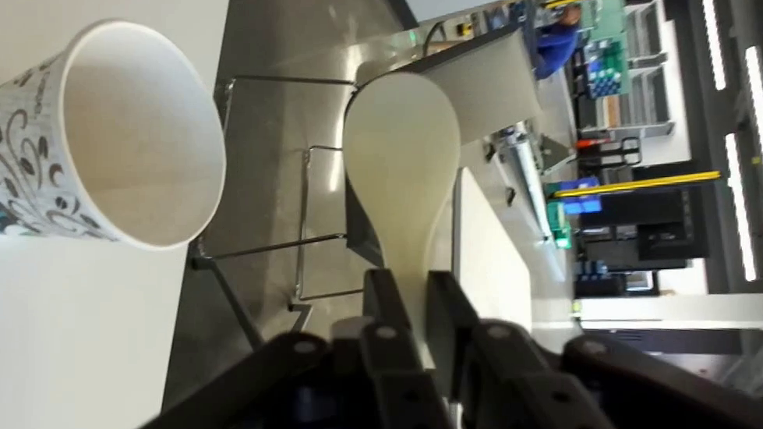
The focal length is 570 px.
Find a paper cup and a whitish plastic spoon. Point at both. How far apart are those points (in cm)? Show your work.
Paper cup: pixel (12, 153), depth ≈ 20.8 cm
Whitish plastic spoon: pixel (400, 147), depth ≈ 18.4 cm
Difference across the image ≈ 13.7 cm
Depth difference = 20.8 - 18.4 = 2.4 cm
Straight-line distance = sqrt(difference across the image^2 + depth difference^2) = sqrt(13.7^2 + 2.4^2) = 13.9 cm
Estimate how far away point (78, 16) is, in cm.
33.6
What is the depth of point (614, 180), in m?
5.05
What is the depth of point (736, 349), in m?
4.90
